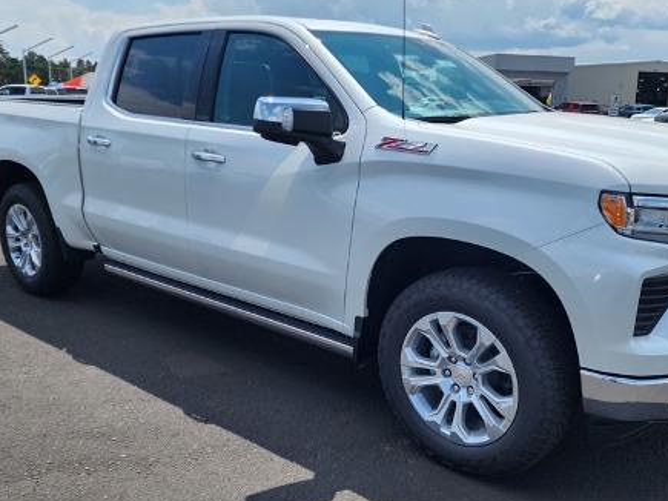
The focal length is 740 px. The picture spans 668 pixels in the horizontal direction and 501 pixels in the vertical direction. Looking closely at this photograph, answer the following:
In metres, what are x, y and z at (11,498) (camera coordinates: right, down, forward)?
(-1.26, 0.97, 3.00)

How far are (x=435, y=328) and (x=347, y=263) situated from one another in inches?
20.3

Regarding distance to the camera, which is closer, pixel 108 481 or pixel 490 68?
pixel 108 481

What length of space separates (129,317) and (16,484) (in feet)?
7.15

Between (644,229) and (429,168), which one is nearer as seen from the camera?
(644,229)

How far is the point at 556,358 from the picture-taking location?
8.96ft

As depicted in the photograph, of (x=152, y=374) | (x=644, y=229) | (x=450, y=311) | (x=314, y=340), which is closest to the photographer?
(x=644, y=229)

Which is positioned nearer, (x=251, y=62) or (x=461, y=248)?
(x=461, y=248)

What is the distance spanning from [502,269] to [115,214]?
2.60 metres

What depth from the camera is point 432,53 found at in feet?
13.6

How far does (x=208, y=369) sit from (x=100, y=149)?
1520 mm

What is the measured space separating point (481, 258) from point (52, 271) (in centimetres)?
343

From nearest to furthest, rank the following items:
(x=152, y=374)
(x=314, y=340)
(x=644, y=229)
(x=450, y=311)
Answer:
(x=644, y=229) → (x=450, y=311) → (x=314, y=340) → (x=152, y=374)

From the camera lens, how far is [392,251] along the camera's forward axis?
10.6ft

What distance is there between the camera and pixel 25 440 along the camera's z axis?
136 inches

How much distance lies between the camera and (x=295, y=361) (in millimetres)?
4434

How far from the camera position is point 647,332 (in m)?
2.56

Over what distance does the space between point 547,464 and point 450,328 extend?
795mm

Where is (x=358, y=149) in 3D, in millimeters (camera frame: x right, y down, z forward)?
(110, -443, 3259)

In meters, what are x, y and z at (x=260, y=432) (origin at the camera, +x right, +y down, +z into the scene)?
(-0.35, 0.86, 3.54)

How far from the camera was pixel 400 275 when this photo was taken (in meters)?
3.40

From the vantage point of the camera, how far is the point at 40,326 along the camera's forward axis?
500 cm

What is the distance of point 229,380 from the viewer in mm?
4147
